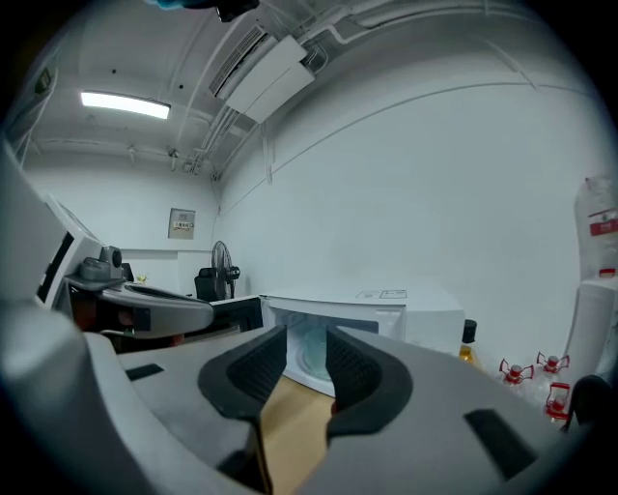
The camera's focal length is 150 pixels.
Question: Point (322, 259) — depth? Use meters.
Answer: 1.030 m

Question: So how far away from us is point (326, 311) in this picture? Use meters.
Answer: 0.262 m

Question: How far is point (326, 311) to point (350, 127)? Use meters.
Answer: 1.274 m

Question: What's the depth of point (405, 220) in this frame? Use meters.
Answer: 0.692 m

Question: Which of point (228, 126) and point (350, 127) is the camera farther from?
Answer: point (228, 126)

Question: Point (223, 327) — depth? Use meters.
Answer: 0.294 m

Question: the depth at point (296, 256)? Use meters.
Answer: 1.190 m

